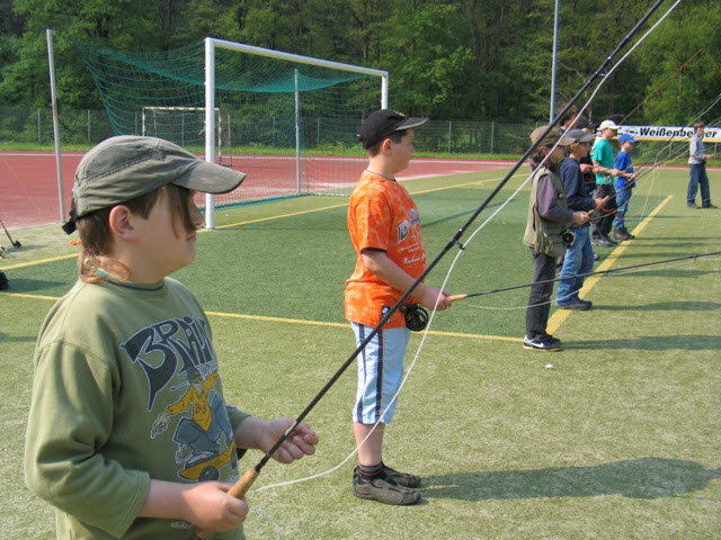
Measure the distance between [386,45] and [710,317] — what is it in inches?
2015

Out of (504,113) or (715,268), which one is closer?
(715,268)

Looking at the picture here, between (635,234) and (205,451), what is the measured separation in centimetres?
1211

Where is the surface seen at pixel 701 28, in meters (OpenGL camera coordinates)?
(12.03, 8.53, -24.69)

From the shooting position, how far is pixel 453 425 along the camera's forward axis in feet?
14.3

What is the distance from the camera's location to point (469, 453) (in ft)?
13.1

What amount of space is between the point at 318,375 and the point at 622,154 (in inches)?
337

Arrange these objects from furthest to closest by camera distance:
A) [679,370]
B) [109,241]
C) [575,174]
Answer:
1. [575,174]
2. [679,370]
3. [109,241]

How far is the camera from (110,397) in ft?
4.92

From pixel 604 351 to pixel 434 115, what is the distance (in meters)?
50.0

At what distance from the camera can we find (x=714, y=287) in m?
8.35

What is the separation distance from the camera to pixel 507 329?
6484mm

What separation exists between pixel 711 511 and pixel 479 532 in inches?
46.4

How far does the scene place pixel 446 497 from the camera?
3549 millimetres

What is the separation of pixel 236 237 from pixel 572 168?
239 inches

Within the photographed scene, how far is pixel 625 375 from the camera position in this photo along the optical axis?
5281 mm

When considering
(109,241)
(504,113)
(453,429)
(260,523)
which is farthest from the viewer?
(504,113)

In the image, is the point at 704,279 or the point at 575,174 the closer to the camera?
the point at 575,174

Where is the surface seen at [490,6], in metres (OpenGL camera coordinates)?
(11.17, 22.67, -60.03)

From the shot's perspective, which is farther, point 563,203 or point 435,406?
point 563,203

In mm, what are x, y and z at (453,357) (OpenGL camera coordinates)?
(750, -704, -5641)

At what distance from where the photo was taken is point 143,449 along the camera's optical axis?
1.60 m

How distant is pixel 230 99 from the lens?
89.5 ft
